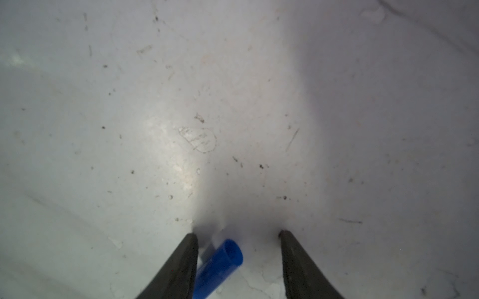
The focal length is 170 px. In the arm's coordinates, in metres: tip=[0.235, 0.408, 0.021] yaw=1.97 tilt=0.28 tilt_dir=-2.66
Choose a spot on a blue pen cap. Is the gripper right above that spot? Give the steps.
Blue pen cap: pixel (220, 264)
Going straight down, the gripper lands at: (234, 238)
Error right in the image: about -0.008 m
Error up in the image: about -0.006 m
Image right, in the arm's axes = (cos(yaw), sin(yaw)) = (cos(1.97), sin(1.97)) = (-0.389, 0.921)
Image up, in the arm's axes = (-sin(yaw), cos(yaw)) = (-0.921, -0.389)
Move = error right * image right + error up * image up = -0.008 * (-0.389, 0.921) + (-0.006) * (-0.921, -0.389) = (0.009, -0.005) m
Target = tip + move = (0.235, 0.408) + (0.009, -0.005) = (0.244, 0.403) m
Length of the move = sqrt(0.009^2 + (-0.005)^2) = 0.010 m
Lined up (within 0.02 m)? 0.010 < 0.02, so yes
